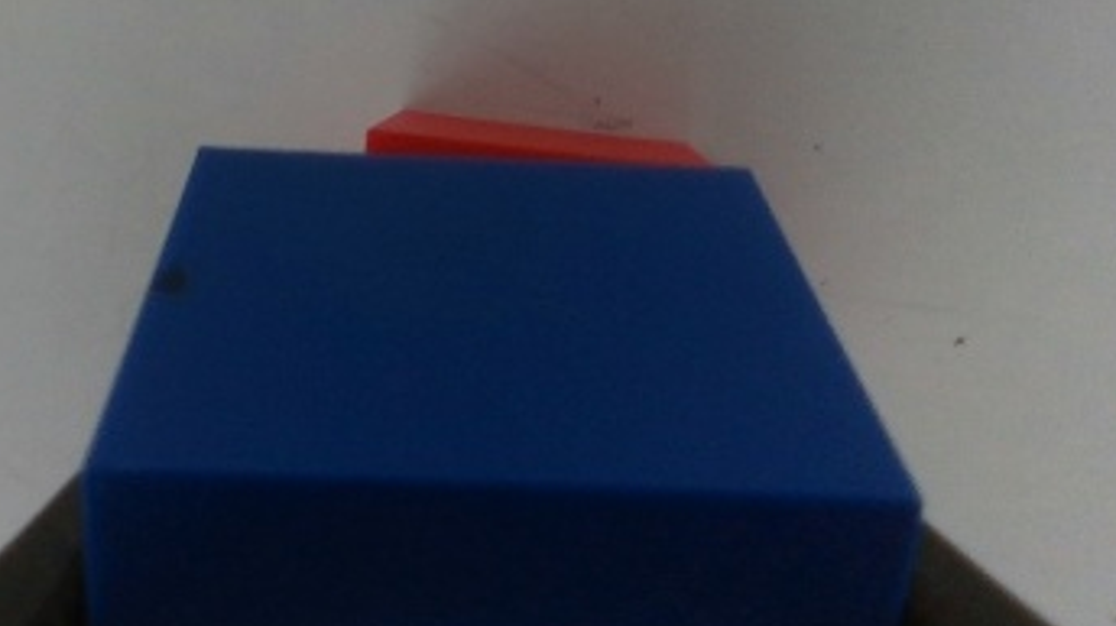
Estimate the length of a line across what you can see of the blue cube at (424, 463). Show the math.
True size ≈ 5.6 cm
Endpoints: (89, 463), (900, 463)
Size in pixels = 900 − 89 = 811 px
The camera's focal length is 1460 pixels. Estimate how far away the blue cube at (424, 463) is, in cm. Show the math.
Distance = focal length × true size / size in pixels = 1460 × 5.6 / 811 = 10.1 cm
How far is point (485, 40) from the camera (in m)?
0.245
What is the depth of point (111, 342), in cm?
25.7
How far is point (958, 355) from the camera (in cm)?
24.3
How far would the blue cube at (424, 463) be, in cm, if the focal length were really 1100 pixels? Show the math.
Distance = focal length × true size / size in pixels = 1100 × 5.6 / 811 = 7.6 cm
